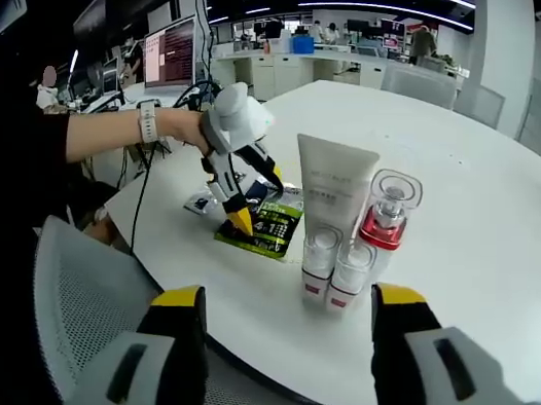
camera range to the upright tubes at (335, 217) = 0.170 m
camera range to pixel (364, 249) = 0.152 m
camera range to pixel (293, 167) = 0.442 m
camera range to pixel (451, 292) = 0.200 m
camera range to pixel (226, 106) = 0.213 m
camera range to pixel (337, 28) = 3.955 m
